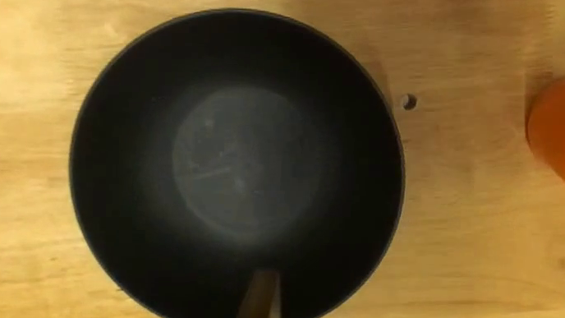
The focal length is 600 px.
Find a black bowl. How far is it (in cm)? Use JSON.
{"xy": [236, 150], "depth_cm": 37.2}
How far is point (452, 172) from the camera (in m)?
0.385
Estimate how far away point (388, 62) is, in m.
0.366
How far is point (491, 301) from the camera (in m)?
0.409
